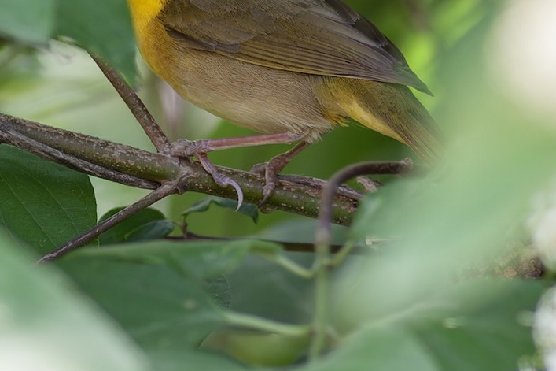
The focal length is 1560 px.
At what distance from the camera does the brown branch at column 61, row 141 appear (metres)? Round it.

Approximately 0.51 metres.

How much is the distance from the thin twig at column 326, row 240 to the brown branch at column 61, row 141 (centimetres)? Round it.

About 14 centimetres apart.

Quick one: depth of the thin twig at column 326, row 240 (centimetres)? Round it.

The camera is 39 centimetres from the thin twig at column 326, row 240.

